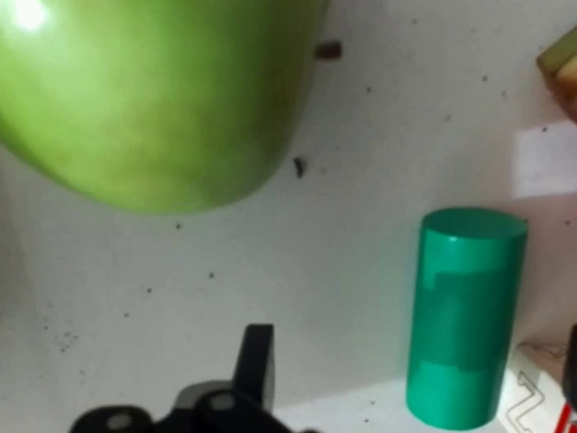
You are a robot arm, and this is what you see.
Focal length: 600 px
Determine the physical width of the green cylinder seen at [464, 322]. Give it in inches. Roughly 1.1in.
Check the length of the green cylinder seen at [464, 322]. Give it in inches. close to 2.6in
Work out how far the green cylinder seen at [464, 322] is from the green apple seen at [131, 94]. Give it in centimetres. That's roughly 10.7cm.
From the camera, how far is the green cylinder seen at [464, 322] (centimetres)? About 16.6cm from the camera.
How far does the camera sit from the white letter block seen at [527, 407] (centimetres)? Depth: 19.4cm.
